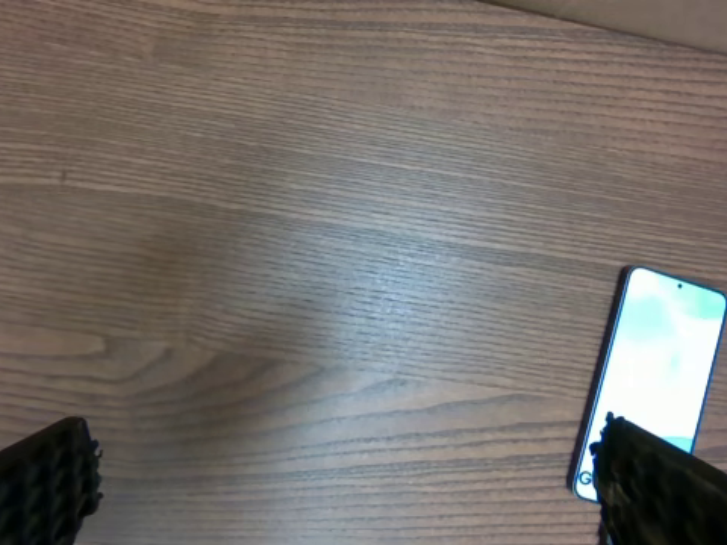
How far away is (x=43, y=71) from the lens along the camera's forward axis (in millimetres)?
286

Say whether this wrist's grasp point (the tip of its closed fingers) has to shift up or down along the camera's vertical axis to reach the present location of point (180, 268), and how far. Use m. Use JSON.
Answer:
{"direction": "up", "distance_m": 0.036}

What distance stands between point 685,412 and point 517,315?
0.430ft

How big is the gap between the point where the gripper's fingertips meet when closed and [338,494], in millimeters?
237

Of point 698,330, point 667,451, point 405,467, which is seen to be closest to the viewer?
point 667,451

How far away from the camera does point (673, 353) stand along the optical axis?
34.0cm

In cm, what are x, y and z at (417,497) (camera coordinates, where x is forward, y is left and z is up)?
(31.5, -3.4, -14.4)

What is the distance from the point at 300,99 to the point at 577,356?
24.9 cm

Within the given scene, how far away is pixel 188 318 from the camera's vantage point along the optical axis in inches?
11.63

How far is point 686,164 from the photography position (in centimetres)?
35.7

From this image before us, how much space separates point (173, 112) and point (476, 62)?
0.658 feet

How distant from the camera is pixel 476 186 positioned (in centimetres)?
33.0

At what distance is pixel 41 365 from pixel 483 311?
27.6 cm

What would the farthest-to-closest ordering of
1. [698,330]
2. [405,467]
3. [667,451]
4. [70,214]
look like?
[698,330]
[405,467]
[70,214]
[667,451]

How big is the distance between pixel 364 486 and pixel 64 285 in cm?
22.2

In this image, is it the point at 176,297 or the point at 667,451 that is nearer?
the point at 667,451

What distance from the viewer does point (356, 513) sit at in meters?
0.308

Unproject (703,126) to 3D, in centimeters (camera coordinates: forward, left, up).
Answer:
(36.0, -23.9, 10.3)

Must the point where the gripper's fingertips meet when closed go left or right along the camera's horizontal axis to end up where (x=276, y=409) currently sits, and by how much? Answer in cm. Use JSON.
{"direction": "left", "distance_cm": 4.7}

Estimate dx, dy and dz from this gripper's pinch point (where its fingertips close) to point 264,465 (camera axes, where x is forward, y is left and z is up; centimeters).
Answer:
(20.5, 5.5, -8.5)

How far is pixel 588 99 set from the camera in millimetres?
346

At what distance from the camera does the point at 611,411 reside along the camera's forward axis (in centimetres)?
33.0

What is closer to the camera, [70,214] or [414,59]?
[70,214]

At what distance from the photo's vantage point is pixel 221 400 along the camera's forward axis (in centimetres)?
29.7

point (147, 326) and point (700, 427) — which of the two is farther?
point (700, 427)

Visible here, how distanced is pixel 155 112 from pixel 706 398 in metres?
0.413

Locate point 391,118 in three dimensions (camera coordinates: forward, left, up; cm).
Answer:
(32.2, -1.8, 10.0)
